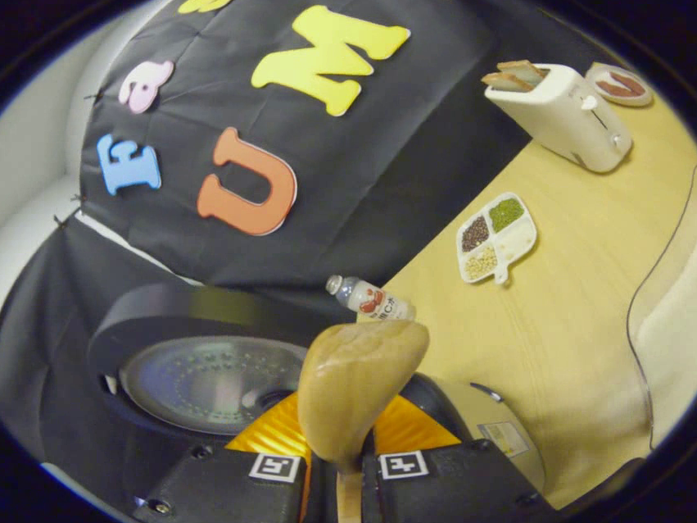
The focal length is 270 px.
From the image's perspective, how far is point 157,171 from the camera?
2.083 ft

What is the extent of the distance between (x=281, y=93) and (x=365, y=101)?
21.0 cm

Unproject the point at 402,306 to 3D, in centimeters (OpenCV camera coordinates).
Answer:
(10.6, 9.9, 50.0)

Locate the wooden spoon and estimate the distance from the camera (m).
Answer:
(352,383), 0.065 m

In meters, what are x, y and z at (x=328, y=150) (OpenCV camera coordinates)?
(-0.047, -0.309, 0.593)

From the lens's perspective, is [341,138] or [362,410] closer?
[362,410]

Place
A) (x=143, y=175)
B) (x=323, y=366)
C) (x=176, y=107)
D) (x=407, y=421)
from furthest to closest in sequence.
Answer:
(x=143, y=175)
(x=176, y=107)
(x=407, y=421)
(x=323, y=366)

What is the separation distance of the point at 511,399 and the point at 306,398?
0.30 metres

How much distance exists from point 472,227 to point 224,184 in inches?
25.38

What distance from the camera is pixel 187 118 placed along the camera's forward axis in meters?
0.55

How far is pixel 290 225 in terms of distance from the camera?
0.71 meters

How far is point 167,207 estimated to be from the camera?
2.298 ft

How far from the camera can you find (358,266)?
0.74 m

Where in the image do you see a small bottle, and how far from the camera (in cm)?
[373, 299], 47.7 cm

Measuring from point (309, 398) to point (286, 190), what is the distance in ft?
2.18

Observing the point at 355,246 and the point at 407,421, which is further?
the point at 355,246

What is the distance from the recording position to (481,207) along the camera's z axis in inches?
20.01

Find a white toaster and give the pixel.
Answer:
(561, 112)

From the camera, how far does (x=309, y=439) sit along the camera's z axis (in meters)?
0.07

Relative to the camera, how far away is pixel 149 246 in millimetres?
746
